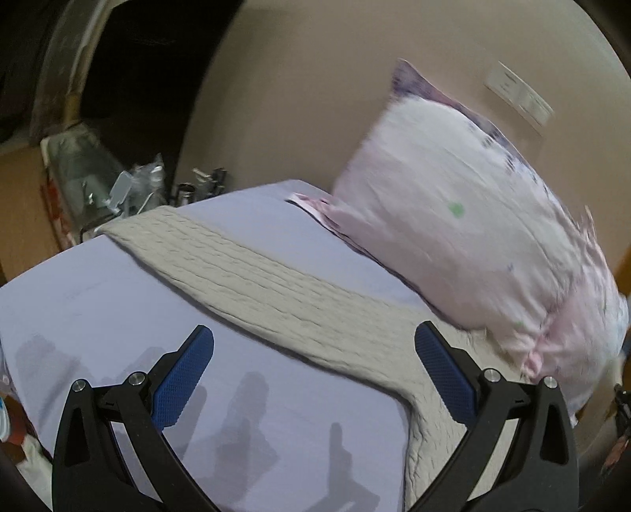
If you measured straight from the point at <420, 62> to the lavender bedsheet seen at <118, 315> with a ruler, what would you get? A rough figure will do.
0.61 meters.

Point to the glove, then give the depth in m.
I'd need a view that shows the glove, and this one doesn't.

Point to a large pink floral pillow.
<473, 221>

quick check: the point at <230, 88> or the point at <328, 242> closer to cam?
The point at <328, 242>.

